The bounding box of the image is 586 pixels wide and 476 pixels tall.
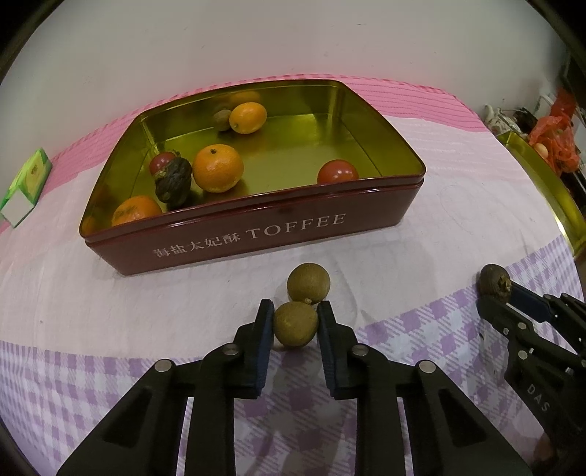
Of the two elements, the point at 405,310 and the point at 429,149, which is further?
the point at 429,149

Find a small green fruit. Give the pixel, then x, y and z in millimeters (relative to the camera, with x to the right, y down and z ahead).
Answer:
(295,324), at (1, 36, 101)

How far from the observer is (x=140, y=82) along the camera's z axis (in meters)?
0.245

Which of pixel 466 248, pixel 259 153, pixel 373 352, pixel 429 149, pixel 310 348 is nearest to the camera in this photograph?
pixel 373 352

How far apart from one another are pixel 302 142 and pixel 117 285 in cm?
21.3

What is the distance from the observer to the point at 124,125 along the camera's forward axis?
25.8 cm

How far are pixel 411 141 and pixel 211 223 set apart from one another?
0.246 metres

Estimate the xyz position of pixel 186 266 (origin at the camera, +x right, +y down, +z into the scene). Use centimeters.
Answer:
(-7.2, 1.3, 14.0)

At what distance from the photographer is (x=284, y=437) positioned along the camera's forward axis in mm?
90

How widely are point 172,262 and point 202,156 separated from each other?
3.21 inches

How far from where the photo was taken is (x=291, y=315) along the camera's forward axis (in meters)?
0.103

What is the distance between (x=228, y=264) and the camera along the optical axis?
14.2 cm

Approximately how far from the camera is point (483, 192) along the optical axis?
0.191 m

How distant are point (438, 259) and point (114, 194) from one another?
10.54 inches

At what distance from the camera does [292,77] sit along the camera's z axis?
312 mm

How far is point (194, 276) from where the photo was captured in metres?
0.137

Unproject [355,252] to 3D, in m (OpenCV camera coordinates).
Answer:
(0.042, 0.003, 0.148)

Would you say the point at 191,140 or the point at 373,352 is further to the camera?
the point at 191,140

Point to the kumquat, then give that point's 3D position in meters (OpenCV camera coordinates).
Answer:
(248, 117), at (-0.045, -0.129, 0.194)
